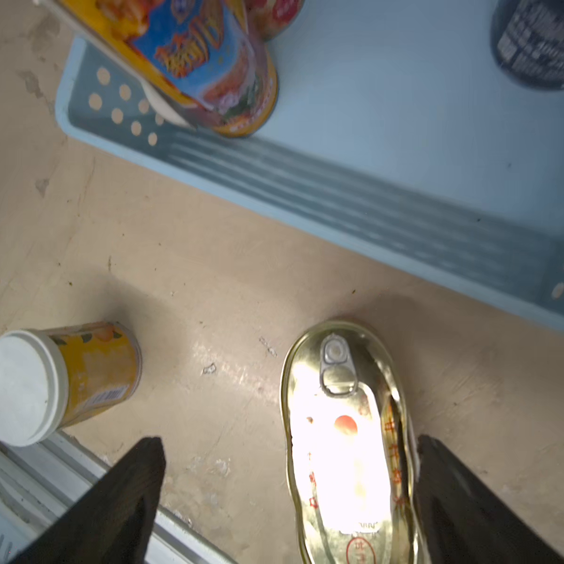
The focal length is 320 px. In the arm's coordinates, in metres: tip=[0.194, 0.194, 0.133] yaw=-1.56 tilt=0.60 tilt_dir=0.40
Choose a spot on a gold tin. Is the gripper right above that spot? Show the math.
Gold tin: at (351, 447)
Where the gripper would land: (328, 391)
Offset right in the image ≈ 0.013 m
Offset up in the image ≈ -0.026 m
Image right, in the arm's axes = (cos(yaw), sin(yaw)) = (cos(-1.56), sin(-1.56)) = (0.011, -1.000)
Image up, in the arm's axes = (-sin(yaw), cos(yaw)) = (1.000, 0.011)
Move = offset right × image right + offset up × image up = 0.013 × (0.011, -1.000) + (-0.026) × (1.000, 0.011) = (-0.026, -0.013) m
Goal = tip + move = (0.194, 0.194) + (-0.026, -0.013) = (0.168, 0.181) m
Length of the move = √((-0.026)² + (-0.013)²) = 0.029 m
Lined up (within 0.02 m)? 0.029 ≥ 0.02, so no
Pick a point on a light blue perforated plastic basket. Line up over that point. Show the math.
Light blue perforated plastic basket: at (486, 183)
Where the gripper would land: (328, 391)
Offset right in the image ≈ 0.093 m
Offset up in the image ≈ 0.116 m
Image right, in the arm's axes = (cos(yaw), sin(yaw)) = (cos(-1.56), sin(-1.56)) = (0.011, -1.000)
Image up, in the arm's axes = (-sin(yaw), cos(yaw)) = (1.000, 0.011)
Move = offset right × image right + offset up × image up = 0.093 × (0.011, -1.000) + 0.116 × (1.000, 0.011) = (0.117, -0.092) m
Goal = tip + move = (0.194, 0.194) + (0.117, -0.092) = (0.311, 0.102) m
Length of the move = √(0.117² + (-0.092)²) = 0.149 m
Already lined up (within 0.02 m)? 0.149 ≥ 0.02, so no
